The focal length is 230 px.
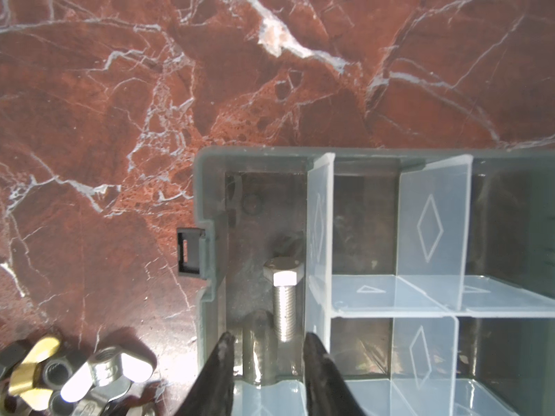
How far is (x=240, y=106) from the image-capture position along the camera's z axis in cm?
16.3

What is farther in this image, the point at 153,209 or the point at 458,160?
the point at 153,209

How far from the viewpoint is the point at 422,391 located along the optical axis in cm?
14.2

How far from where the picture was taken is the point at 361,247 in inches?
6.75

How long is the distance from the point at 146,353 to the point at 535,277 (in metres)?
0.257

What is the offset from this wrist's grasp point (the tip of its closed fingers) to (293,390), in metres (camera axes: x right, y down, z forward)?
(0.014, 0.067, 0.067)

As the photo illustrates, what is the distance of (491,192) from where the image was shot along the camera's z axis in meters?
0.172

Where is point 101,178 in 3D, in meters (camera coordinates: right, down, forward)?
(-0.125, -0.020, 0.160)

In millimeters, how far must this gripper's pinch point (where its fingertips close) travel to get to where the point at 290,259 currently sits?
69

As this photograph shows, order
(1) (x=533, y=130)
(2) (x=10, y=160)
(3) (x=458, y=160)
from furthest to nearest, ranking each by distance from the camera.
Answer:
1. (1) (x=533, y=130)
2. (2) (x=10, y=160)
3. (3) (x=458, y=160)

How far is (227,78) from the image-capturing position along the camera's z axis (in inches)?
6.38

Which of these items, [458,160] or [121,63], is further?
[121,63]

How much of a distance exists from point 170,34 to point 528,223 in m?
0.257

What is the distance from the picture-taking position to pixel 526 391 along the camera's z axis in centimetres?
14.8

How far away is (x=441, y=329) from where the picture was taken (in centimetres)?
12.8

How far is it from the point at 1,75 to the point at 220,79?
15.0cm

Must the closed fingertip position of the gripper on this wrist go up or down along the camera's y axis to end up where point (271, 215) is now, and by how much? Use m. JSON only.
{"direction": "up", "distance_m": 0.046}

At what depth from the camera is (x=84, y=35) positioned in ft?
0.509

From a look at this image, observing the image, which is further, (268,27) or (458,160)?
(268,27)

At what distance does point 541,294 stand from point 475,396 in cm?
7.9

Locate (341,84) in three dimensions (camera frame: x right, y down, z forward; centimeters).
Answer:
(4.5, -8.1, 16.7)

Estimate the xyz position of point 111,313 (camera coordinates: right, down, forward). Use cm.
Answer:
(-12.1, 7.2, 16.5)

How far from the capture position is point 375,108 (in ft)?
0.554

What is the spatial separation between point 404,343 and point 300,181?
124 millimetres

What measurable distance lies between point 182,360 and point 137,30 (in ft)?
0.722

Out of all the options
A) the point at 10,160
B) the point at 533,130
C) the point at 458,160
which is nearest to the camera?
the point at 458,160

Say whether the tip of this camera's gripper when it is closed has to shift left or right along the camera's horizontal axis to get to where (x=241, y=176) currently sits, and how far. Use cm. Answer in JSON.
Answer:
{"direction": "left", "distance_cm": 2.2}
